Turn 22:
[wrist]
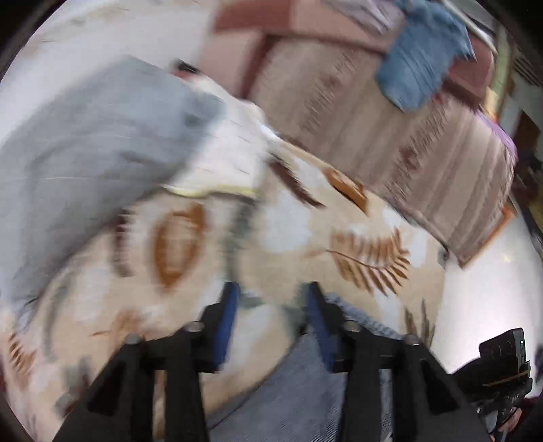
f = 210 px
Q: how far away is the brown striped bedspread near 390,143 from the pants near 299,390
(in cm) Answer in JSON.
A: {"result_cm": 48.4}
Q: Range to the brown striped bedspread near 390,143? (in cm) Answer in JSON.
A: {"result_cm": 37.8}
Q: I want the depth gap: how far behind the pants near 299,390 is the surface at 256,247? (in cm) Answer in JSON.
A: {"result_cm": 13.9}
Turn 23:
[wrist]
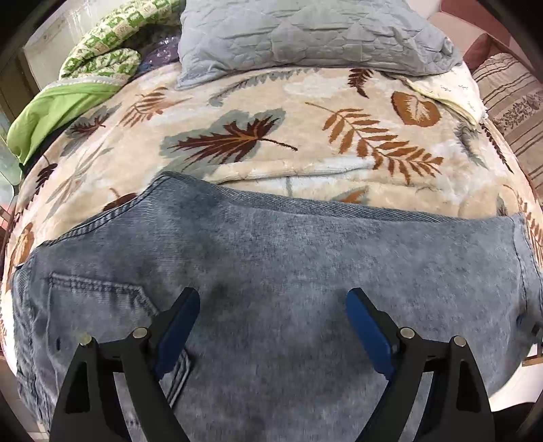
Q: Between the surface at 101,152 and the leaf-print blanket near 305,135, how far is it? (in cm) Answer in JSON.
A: {"result_cm": 29.5}
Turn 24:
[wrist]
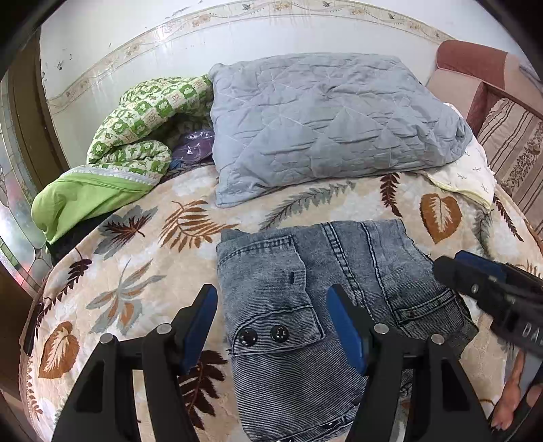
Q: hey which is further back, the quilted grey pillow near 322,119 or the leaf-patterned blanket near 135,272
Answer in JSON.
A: {"result": "quilted grey pillow"}
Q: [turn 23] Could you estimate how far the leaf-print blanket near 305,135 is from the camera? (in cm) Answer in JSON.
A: {"result_cm": 20.4}
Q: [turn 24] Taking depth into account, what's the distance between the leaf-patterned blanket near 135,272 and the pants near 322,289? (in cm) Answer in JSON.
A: {"result_cm": 29.2}
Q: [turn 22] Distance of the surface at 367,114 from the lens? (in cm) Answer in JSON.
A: {"result_cm": 38.7}
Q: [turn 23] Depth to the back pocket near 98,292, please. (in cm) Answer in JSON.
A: {"result_cm": 10.6}
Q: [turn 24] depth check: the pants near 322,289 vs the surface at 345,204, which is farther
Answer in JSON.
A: {"result": "surface at 345,204"}
